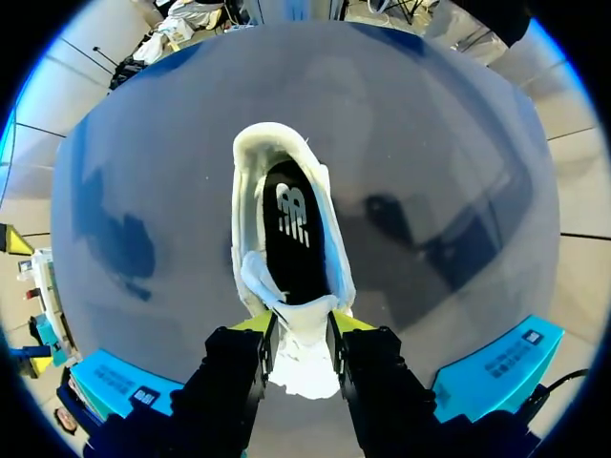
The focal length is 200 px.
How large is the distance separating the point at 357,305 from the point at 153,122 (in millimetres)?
411

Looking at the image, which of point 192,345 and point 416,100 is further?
point 192,345

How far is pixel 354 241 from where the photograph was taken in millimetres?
226

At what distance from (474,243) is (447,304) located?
10.1cm

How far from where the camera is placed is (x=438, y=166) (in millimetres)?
219

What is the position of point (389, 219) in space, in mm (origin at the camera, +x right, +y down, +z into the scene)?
(102, -16, 224)

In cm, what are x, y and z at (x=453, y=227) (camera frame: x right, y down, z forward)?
(20.6, -0.8, 22.2)

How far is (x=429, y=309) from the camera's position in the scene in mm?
228

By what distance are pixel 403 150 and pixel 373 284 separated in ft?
0.569

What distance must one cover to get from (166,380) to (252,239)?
361 millimetres

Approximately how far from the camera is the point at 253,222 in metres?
0.165

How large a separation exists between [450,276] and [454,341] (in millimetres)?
128

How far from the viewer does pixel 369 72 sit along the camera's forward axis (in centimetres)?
21.4

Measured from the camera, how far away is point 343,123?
8.64 inches

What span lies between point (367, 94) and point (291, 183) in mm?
176

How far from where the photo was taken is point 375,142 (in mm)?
220

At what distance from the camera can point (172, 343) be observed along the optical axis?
238 mm

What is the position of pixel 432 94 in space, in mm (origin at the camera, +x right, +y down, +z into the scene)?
(204, -219, 213)

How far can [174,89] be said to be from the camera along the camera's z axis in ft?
0.719
